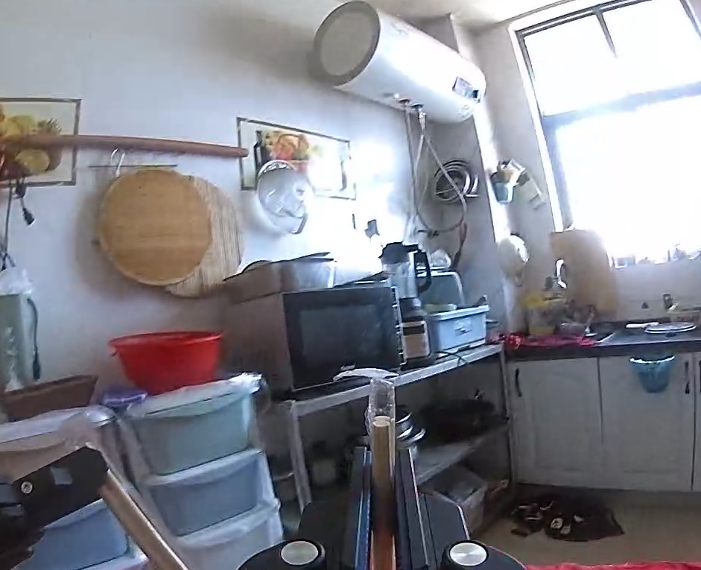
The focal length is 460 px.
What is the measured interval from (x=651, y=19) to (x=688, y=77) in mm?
449

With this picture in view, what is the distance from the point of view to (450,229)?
2298mm

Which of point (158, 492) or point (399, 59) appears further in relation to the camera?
point (399, 59)

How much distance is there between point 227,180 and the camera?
5.018 feet

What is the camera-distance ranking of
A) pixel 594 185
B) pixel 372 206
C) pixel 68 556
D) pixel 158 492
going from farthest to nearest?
pixel 594 185
pixel 372 206
pixel 158 492
pixel 68 556

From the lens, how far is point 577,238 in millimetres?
2191

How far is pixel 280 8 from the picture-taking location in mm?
1840

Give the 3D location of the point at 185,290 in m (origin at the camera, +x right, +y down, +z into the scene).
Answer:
(-0.505, 0.005, 1.339)

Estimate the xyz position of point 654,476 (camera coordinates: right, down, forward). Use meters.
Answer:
(1.250, 0.748, 1.453)

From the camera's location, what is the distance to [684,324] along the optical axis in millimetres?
1611

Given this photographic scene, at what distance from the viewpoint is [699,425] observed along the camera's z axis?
4.349ft

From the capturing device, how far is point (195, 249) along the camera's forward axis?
1.362 metres

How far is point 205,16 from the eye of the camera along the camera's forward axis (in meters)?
1.558

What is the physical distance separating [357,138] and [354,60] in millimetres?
407

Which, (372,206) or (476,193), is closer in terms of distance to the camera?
(372,206)

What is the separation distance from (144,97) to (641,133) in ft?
7.683

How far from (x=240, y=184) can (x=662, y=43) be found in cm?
237.3

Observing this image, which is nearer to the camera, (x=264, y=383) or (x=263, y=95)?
(x=264, y=383)

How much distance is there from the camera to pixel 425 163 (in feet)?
7.296

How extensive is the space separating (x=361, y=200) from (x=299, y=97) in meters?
0.531

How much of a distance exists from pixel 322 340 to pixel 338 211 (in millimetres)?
795

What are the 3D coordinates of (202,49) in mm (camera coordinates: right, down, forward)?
(-568, -917, 1530)

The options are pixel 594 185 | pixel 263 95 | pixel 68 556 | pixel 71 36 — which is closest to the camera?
pixel 68 556
